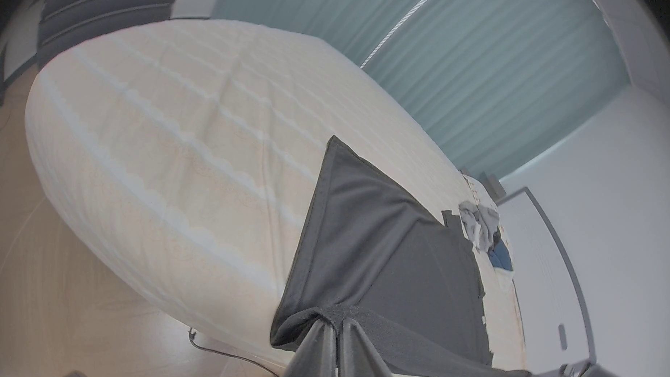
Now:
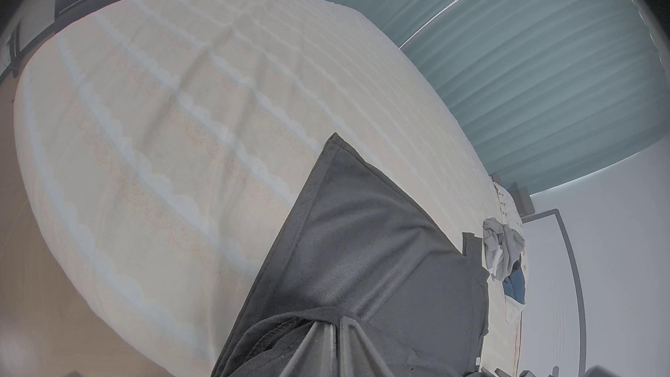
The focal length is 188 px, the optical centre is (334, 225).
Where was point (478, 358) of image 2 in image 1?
[483, 318]
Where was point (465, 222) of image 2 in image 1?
[441, 203]
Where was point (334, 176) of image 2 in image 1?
[339, 164]
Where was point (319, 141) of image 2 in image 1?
[322, 142]
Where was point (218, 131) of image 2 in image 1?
[256, 133]
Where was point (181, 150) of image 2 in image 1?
[233, 143]
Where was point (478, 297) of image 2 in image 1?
[467, 262]
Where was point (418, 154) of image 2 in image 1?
[393, 151]
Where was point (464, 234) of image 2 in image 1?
[443, 211]
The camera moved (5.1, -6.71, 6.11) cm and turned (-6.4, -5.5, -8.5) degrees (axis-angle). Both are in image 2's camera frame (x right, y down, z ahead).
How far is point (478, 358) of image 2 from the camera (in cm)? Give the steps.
Match in image 1: (483, 318)
Lens distortion: too large to triangulate
Estimated depth ≈ 34.5 cm
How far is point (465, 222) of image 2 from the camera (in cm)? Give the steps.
Match in image 1: (441, 203)
Lens distortion: too large to triangulate
Estimated depth ≈ 46.2 cm
